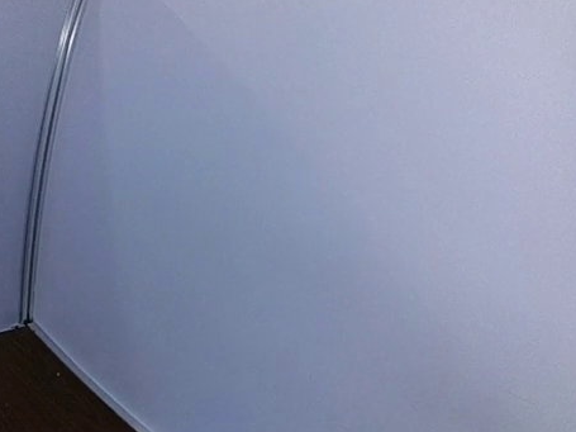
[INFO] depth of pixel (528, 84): 43.7 centimeters
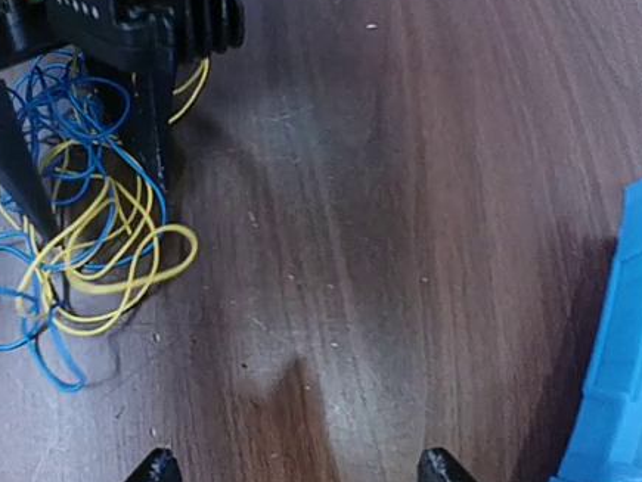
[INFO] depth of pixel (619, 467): 16.3 centimeters
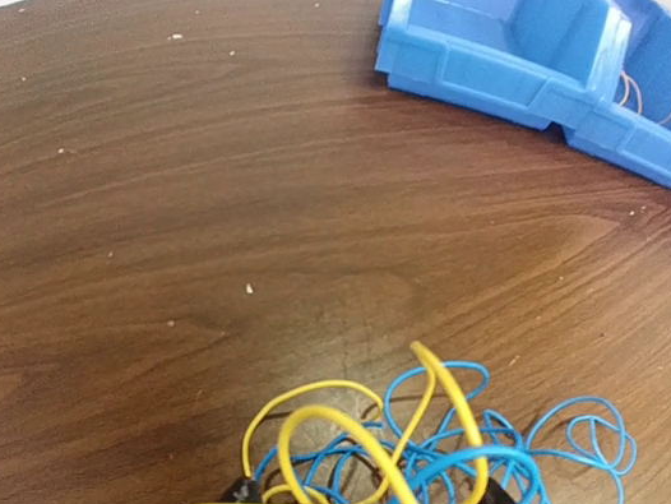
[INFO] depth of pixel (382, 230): 22.2 centimeters
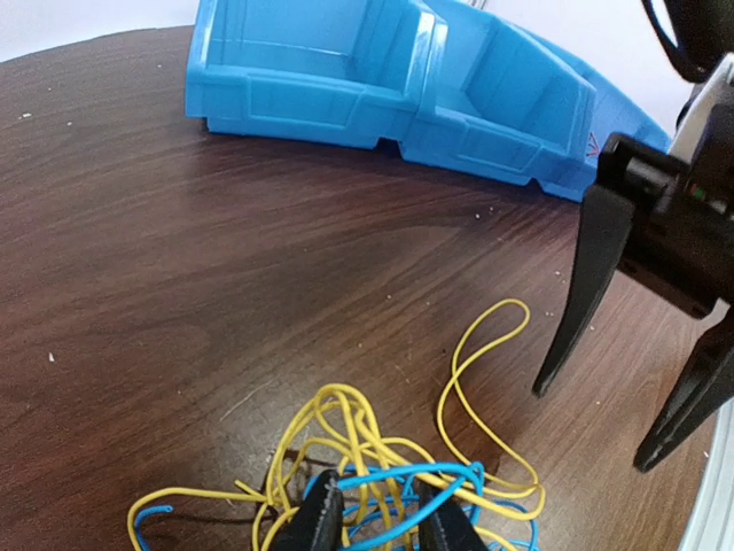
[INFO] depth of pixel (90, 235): 16.9 centimeters
